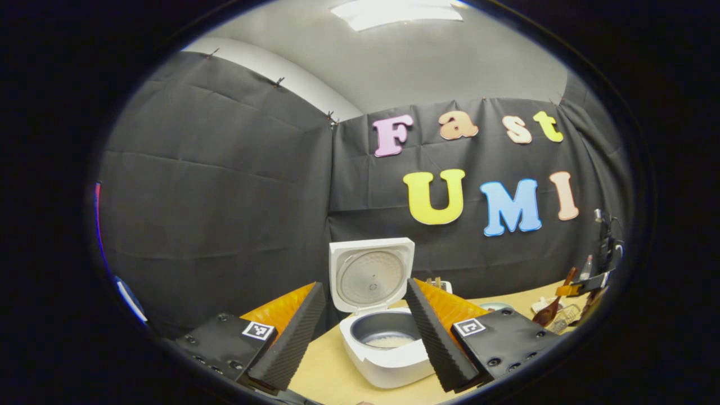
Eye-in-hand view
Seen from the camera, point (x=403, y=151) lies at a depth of 1096 millimetres.
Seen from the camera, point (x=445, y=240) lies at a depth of 871 millimetres.
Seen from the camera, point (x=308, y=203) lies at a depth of 1116 millimetres.
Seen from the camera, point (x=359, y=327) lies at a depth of 422 millimetres.
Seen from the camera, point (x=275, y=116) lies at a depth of 901 millimetres.
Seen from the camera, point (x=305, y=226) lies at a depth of 1067 millimetres.
